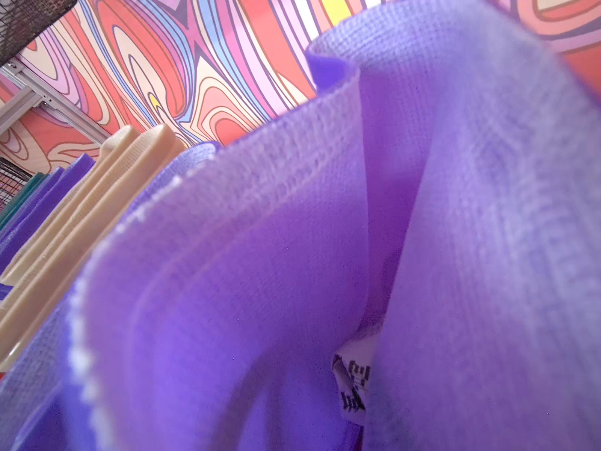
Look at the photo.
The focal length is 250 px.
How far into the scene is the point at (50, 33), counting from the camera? 49.4 cm
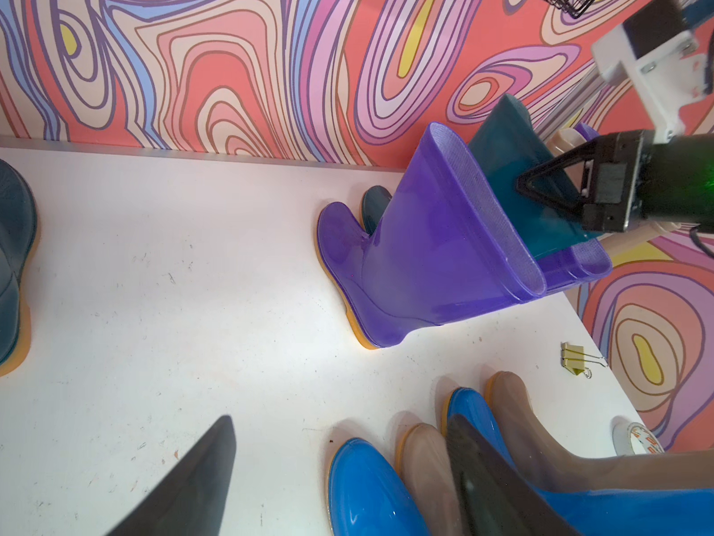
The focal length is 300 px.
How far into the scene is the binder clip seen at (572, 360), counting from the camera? 61.8 cm
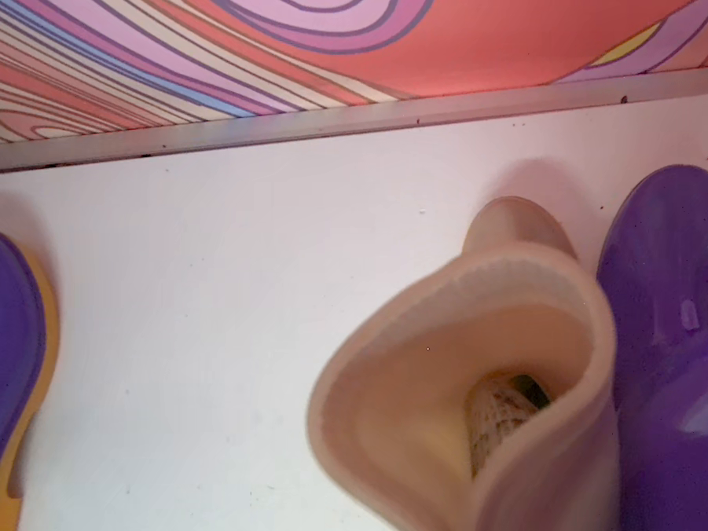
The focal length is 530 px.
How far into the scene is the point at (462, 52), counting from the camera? 37.8 cm
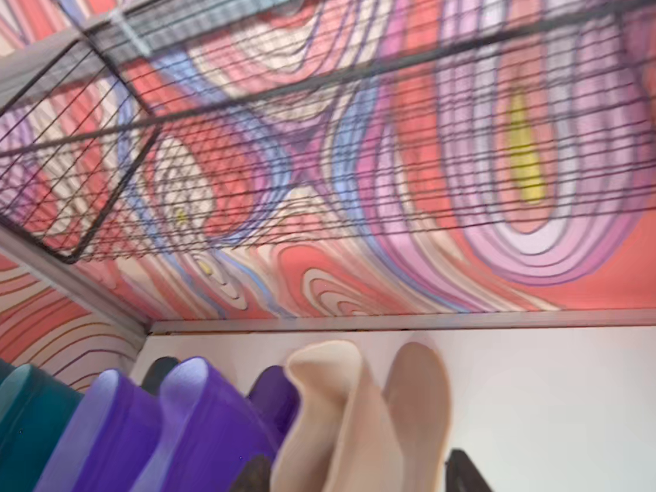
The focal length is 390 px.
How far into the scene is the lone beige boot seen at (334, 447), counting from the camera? 25.7 cm
